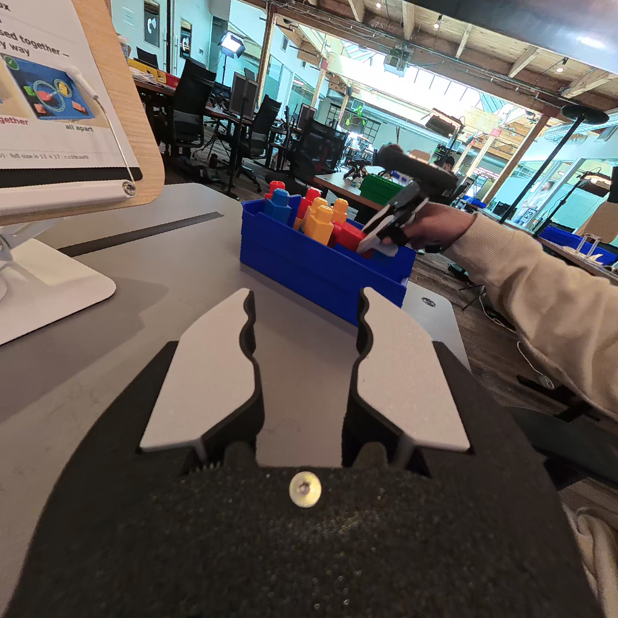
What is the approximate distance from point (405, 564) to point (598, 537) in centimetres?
55.5

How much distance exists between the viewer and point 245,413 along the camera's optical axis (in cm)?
6.8

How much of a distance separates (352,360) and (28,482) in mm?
307

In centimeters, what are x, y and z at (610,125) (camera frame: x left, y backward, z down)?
(-508.2, -436.7, -308.7)

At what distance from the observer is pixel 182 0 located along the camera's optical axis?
488.0cm

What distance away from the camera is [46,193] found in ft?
0.586

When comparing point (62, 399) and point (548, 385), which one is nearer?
point (62, 399)

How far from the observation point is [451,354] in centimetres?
8.5

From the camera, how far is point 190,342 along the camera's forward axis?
9.0cm

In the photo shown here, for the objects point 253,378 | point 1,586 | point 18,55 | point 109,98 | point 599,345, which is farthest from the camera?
point 599,345

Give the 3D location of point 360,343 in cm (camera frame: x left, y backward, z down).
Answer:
(-2.1, -10.6, 1.4)

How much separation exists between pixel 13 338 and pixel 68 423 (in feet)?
0.337

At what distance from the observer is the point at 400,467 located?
0.216 feet

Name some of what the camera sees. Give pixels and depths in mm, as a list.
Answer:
- bin (317, 277): 406 mm
- grey table (160, 284): 348 mm
- wooden instruction board (67, 100): 208 mm
- red tower (349, 235): 484 mm

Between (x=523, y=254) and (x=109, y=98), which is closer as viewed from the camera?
(x=109, y=98)

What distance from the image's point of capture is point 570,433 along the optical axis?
44.5cm

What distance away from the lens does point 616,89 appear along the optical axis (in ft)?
13.743

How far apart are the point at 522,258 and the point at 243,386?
52.2cm
